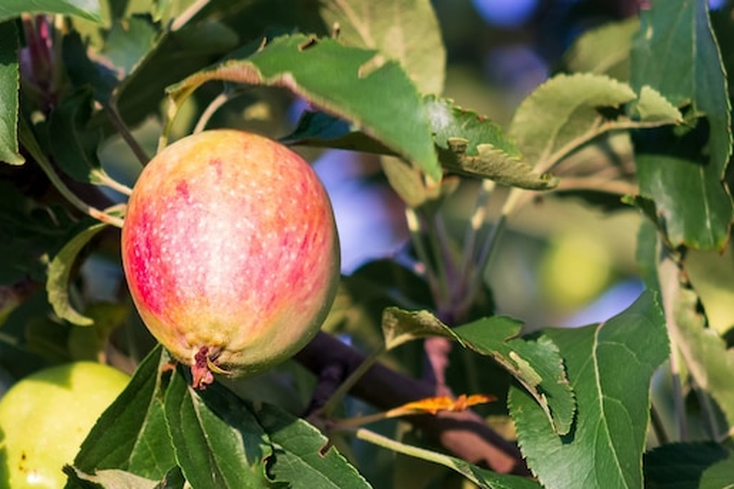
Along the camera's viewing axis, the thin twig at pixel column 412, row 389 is 602 mm out.
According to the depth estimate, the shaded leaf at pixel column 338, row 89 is 439 mm from the camera.
